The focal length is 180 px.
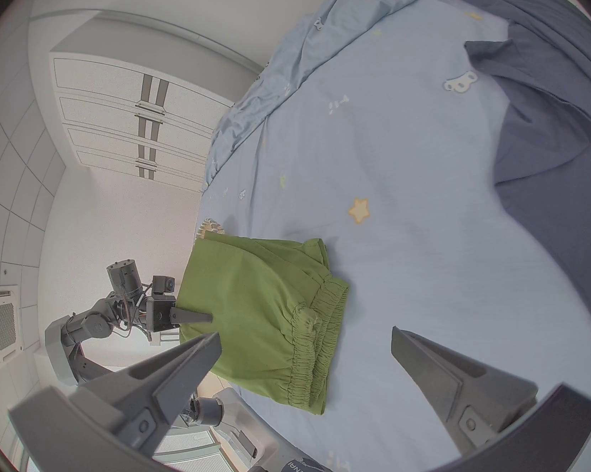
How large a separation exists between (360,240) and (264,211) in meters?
0.280

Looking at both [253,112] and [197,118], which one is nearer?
[253,112]

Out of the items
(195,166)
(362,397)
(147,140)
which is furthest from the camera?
(195,166)

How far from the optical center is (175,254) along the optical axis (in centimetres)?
266.8

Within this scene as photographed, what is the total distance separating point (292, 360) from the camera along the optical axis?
0.221 m

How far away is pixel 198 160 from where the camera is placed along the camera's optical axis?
1.667 metres

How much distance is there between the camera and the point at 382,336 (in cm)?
18.3

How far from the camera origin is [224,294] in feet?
0.872

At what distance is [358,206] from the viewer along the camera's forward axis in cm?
24.7

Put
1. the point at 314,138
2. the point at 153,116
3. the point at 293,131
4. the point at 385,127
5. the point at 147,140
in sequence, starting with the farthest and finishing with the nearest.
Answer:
the point at 147,140 → the point at 153,116 → the point at 293,131 → the point at 314,138 → the point at 385,127

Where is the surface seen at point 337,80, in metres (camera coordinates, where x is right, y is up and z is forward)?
(0.092, 0.351, 0.337)

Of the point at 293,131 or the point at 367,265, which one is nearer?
the point at 367,265

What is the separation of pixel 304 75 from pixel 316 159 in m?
0.332

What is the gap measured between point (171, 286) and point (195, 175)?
201.2 cm

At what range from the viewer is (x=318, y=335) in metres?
0.217

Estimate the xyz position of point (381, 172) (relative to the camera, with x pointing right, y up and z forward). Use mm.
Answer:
(115, 86, 228)

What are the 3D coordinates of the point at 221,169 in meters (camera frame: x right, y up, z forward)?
(-0.407, 0.365, 0.948)

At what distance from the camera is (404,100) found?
8.28 inches

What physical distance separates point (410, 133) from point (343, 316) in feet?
0.857

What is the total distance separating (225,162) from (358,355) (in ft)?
3.236

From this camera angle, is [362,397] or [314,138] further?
[314,138]

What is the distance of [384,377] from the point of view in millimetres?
166

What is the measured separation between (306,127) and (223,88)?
3.689ft
